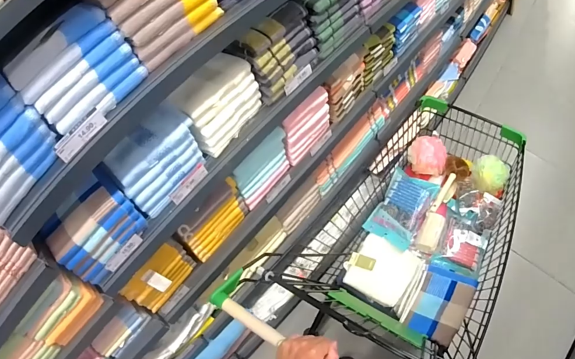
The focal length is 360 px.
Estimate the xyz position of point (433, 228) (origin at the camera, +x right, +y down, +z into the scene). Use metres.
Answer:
(0.427, 0.139, 0.985)

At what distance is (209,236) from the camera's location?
3.195 feet

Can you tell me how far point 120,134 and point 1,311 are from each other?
1.543ft

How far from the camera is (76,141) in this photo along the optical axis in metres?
0.53

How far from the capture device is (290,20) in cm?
82.1

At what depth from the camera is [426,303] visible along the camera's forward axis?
0.90 meters

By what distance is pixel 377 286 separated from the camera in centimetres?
102.6

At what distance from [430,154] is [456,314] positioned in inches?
19.77

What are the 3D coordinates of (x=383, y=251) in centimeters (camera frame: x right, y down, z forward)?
(29.4, 21.7, 105.7)

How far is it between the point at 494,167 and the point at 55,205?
119.5 centimetres

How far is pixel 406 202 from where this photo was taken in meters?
1.07

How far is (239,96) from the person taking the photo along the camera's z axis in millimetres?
814

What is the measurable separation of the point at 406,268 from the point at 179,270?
675 mm

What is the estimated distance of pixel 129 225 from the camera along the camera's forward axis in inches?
28.25

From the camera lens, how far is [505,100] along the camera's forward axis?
197.4 centimetres

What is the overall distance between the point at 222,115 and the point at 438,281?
72.5 cm

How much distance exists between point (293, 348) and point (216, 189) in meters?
0.45

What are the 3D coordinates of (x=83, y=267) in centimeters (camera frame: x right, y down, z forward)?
(-44.3, 18.8, 67.5)
